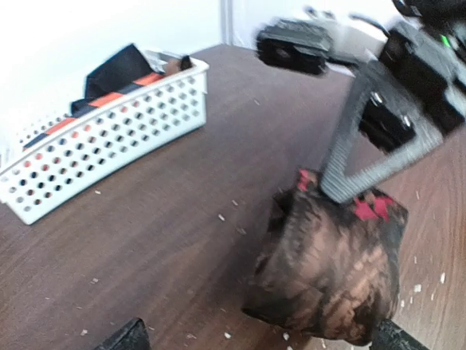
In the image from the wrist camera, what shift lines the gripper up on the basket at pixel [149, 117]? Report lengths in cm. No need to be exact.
Shift 13 centimetres to the left and 6 centimetres up.
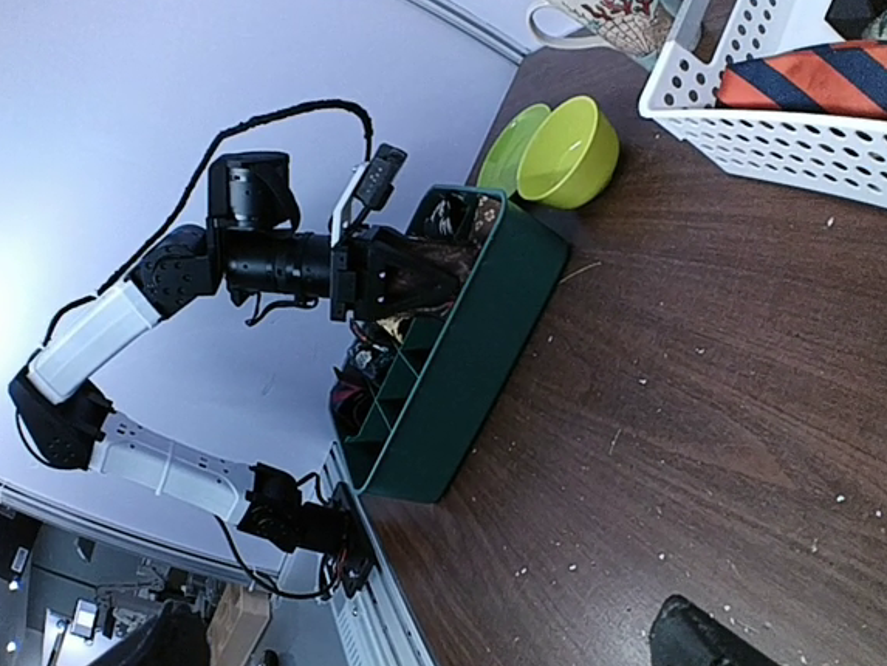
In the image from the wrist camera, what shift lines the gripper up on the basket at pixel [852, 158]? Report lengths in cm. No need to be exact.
Shift 20 centimetres to the right and 10 centimetres up.
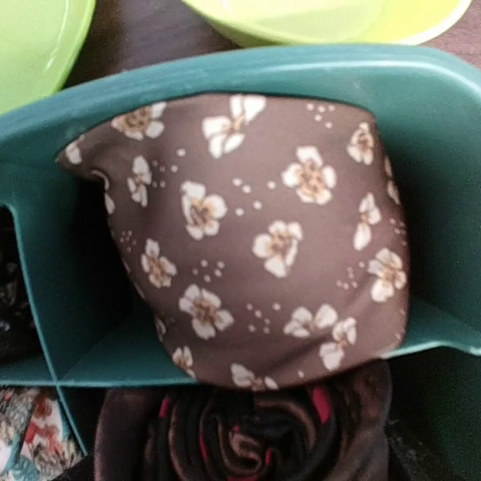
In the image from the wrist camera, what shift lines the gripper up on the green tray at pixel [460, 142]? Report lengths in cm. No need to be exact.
Shift 5 centimetres to the right and 8 centimetres up.
